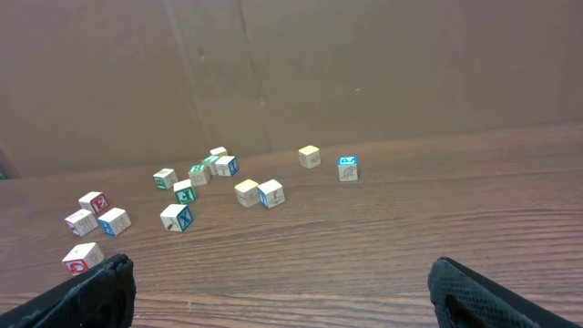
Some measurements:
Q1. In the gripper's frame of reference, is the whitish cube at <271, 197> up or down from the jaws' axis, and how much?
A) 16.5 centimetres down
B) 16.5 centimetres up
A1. A

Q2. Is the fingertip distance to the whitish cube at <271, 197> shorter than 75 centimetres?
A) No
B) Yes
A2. B

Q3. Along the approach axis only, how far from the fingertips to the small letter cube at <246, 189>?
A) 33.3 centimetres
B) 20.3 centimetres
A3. A

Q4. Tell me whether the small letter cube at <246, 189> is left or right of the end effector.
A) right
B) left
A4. B

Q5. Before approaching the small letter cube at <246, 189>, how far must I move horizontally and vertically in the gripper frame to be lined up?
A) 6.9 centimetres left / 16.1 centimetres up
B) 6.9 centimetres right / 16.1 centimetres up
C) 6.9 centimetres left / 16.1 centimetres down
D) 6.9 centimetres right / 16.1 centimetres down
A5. C

